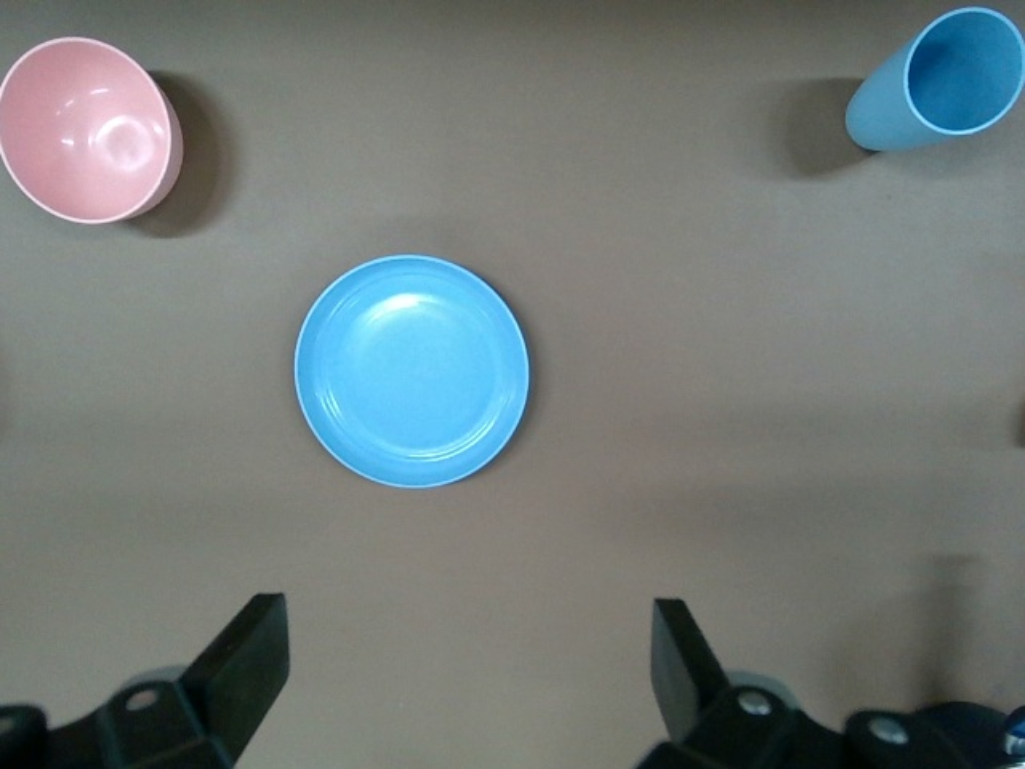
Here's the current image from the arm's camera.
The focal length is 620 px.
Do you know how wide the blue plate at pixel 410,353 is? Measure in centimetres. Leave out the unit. 20
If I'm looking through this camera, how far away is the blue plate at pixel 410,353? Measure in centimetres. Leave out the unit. 53
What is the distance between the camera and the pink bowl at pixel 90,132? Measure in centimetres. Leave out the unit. 50
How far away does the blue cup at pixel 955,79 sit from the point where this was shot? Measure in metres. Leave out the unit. 0.46
